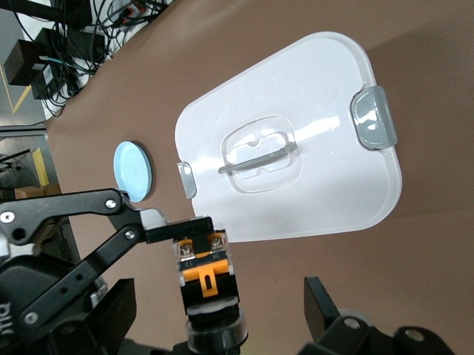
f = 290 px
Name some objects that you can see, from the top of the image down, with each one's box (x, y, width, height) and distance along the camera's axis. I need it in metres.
black power adapter: [35, 28, 70, 35]; 0.898 m
white plastic storage box: [176, 33, 225, 209]; 0.354 m
black power adapter: [4, 40, 42, 47]; 1.016 m
black power adapter: [31, 62, 48, 37]; 1.078 m
light blue round lid: [113, 141, 39, 61]; 0.835 m

